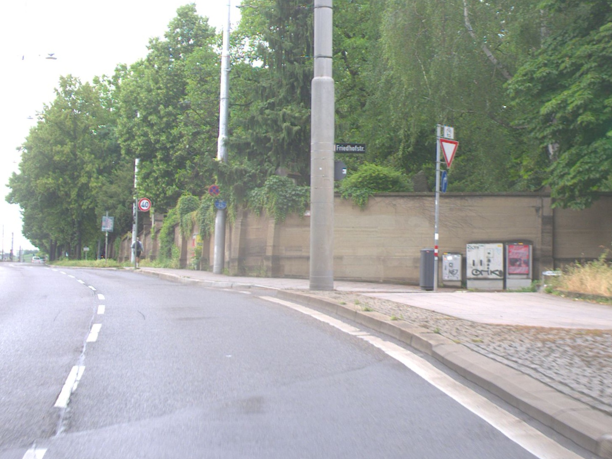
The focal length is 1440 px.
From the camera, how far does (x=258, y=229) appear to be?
157ft

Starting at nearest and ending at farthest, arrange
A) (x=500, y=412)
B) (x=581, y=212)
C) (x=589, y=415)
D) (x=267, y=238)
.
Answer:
(x=589, y=415)
(x=500, y=412)
(x=581, y=212)
(x=267, y=238)

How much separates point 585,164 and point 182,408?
29691mm

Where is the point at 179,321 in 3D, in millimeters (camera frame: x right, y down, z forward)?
(-1657, 1193, 18911)

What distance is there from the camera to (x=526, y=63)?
149ft

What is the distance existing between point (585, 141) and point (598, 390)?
105 feet

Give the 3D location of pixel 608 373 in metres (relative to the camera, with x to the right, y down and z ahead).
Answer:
(2.39, 1.13, 11.34)

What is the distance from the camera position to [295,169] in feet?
152

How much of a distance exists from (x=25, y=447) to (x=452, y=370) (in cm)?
497

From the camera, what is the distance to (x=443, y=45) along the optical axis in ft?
151

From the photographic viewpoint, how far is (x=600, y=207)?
144 ft

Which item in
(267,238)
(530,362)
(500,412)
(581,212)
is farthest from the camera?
(267,238)

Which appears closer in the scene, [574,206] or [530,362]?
[530,362]

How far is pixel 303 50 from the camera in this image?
160 feet

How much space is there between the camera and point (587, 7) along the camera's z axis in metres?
47.6

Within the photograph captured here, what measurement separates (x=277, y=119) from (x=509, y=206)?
29.4 ft

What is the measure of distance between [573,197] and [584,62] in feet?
12.8

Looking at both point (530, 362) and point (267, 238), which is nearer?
point (530, 362)

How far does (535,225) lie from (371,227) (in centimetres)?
514

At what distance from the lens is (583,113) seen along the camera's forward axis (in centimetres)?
4068

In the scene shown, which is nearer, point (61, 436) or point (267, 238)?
point (61, 436)

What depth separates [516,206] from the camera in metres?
44.6

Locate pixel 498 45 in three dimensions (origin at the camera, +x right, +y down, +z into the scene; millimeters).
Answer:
(6062, -5755, 45198)
